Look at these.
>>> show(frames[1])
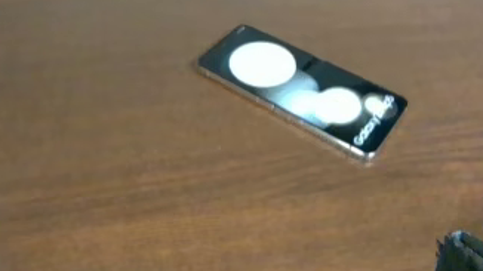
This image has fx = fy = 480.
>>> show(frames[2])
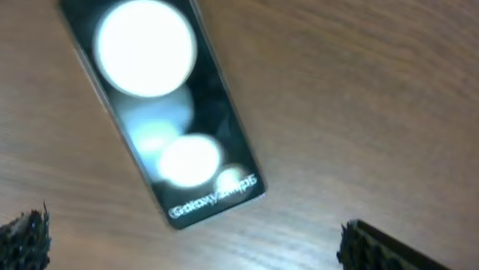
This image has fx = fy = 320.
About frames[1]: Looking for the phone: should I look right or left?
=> right
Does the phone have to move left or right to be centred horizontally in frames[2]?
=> right
